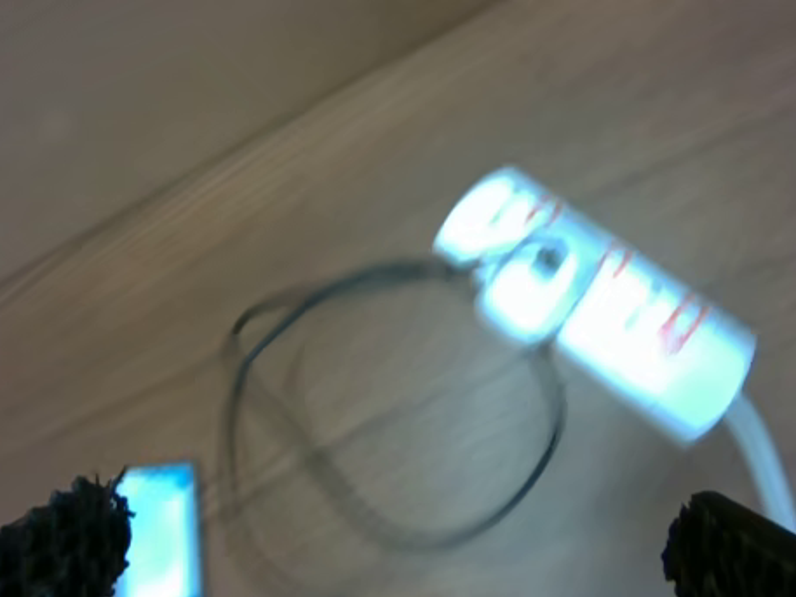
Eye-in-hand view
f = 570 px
1. Alignment to the phone, two components please: lateral and vertical. (Unit: mm) A rough figure will do.
left by 200, then down by 312
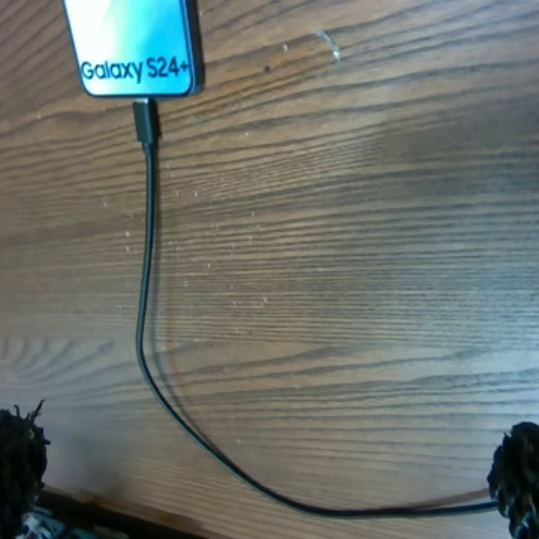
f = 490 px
2. Alignment to the phone, two components please: lateral and vertical. (Unit: mm) A rough figure will do.
left by 70, then up by 75
